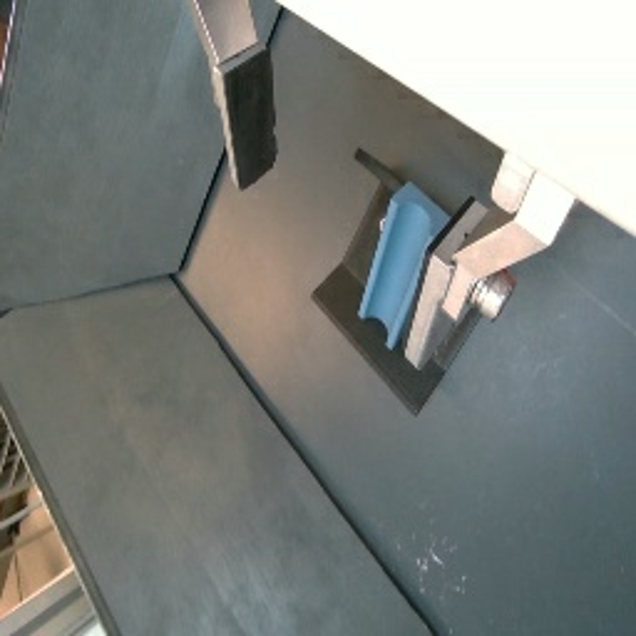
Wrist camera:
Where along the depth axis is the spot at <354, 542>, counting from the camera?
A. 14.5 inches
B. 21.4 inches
A
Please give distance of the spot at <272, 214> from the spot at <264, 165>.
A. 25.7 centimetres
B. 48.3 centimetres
A
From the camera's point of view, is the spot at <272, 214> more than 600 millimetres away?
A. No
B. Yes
A
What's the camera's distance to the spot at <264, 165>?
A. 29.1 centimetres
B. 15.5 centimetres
B
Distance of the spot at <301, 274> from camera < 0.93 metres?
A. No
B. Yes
B
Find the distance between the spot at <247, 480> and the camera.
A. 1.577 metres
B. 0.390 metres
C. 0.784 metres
B
